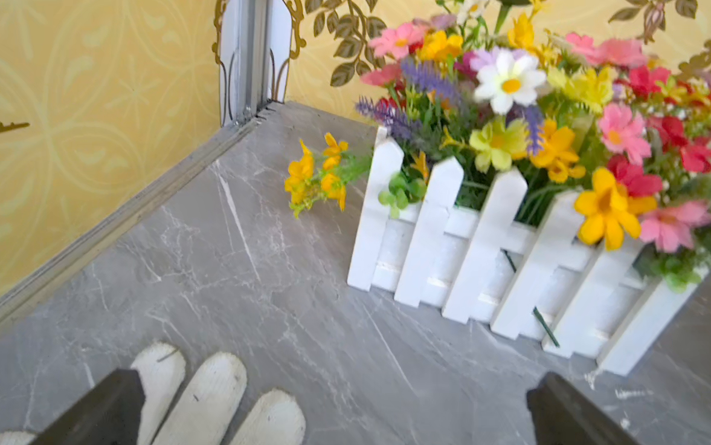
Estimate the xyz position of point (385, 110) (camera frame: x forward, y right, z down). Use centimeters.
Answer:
(24.0, 1.7, -6.4)

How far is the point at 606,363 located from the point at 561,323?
0.042 meters

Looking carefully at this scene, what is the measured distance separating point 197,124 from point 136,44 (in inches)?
5.62

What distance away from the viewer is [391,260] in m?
0.306

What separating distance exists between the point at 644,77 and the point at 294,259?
0.256 meters

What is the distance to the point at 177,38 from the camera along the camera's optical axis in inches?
15.71

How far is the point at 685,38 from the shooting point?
16.84 inches

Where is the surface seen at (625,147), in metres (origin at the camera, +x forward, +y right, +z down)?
(0.205, 0.131, -0.036)

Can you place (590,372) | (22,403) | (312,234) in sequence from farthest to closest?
(312,234)
(590,372)
(22,403)

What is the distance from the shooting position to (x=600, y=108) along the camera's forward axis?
209 millimetres

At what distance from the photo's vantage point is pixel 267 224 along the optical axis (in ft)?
1.167

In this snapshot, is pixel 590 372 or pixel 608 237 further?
pixel 590 372

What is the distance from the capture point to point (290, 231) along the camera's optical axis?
1.167 ft

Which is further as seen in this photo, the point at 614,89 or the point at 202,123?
the point at 202,123

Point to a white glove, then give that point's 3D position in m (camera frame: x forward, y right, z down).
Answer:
(201,439), at (0.214, -0.079, 0.101)

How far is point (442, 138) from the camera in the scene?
0.242 m

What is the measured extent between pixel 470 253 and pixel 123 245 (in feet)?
0.853

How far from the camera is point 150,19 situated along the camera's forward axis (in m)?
0.351
